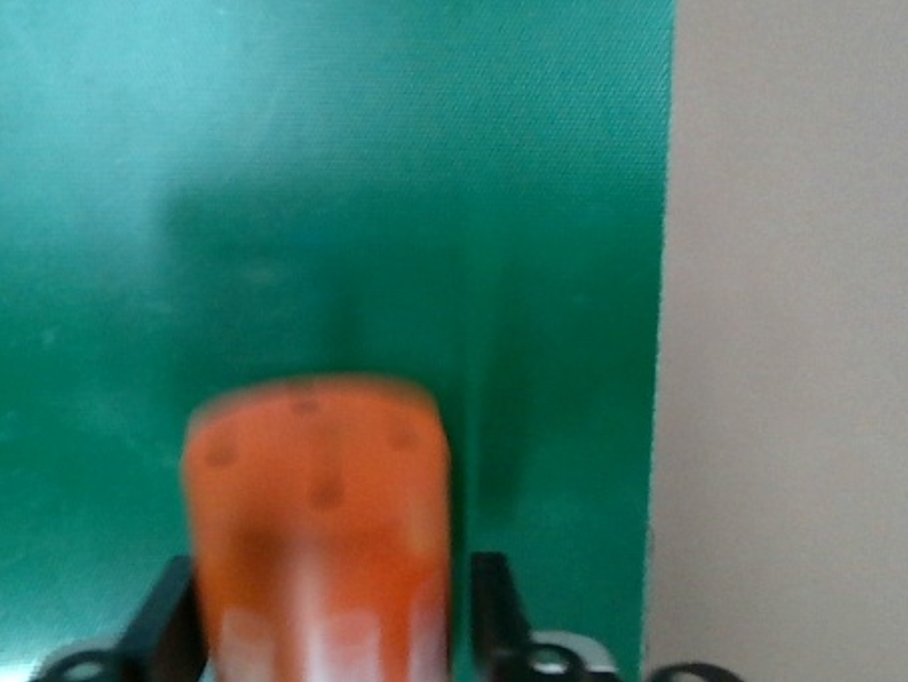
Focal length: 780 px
- in gripper-cam coordinates, is the orange cylinder seen at (319,570) an up move or a down move?
= up
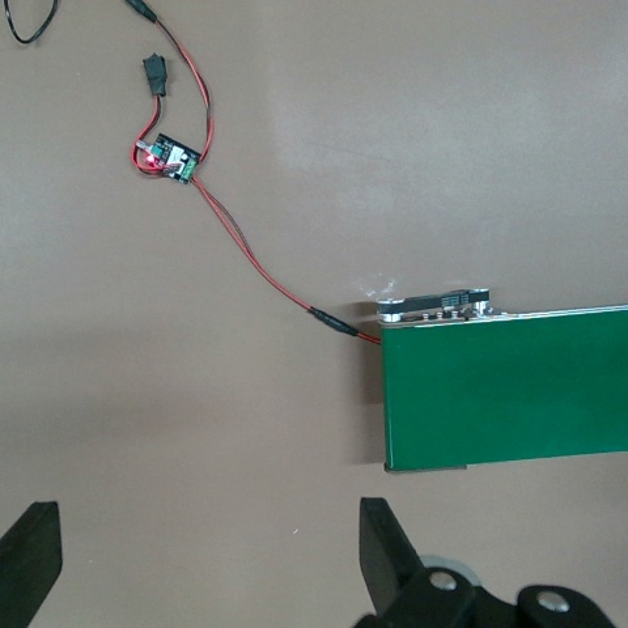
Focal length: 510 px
- in gripper-cam coordinates, is the small circuit board seen at (174,160) an up move or a down move?
= up
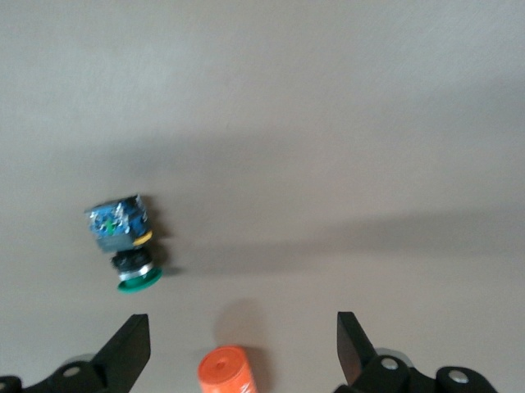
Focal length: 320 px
- in gripper-cam coordinates, is the orange cylinder an up move or a down move?
= down
